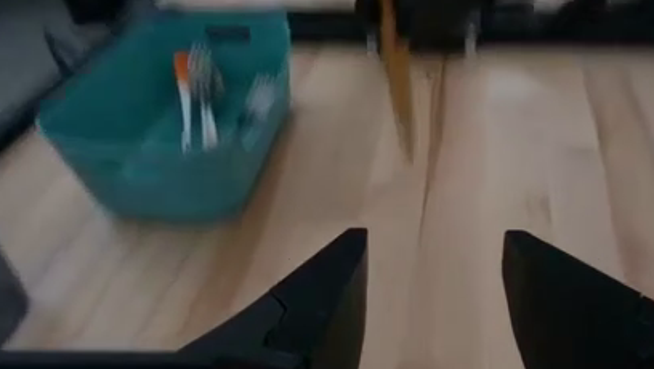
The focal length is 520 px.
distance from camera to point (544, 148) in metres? That's 0.410 m.
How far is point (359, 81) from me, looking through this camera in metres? 0.526 m.
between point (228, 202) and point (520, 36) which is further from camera Point (520, 36) lies farther out.
